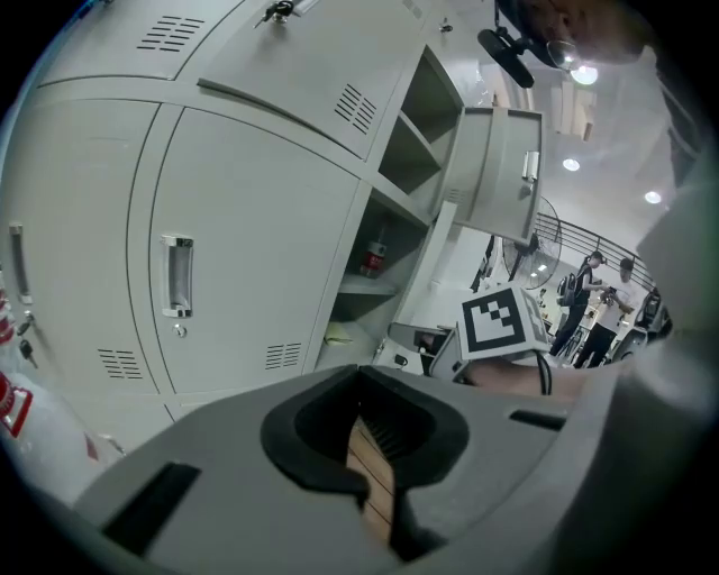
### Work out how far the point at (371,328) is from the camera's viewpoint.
0.651 meters

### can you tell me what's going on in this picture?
a gripper is held in front of a bank of pale grey metal lockers, some of them open, with a few people standing in the background of a bright room.

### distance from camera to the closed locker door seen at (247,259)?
0.204 meters

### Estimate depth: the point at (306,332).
0.318 meters

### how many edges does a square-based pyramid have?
eight edges

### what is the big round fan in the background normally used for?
it's used to blow air around and keep people cool.

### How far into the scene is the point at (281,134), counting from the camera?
0.159 meters

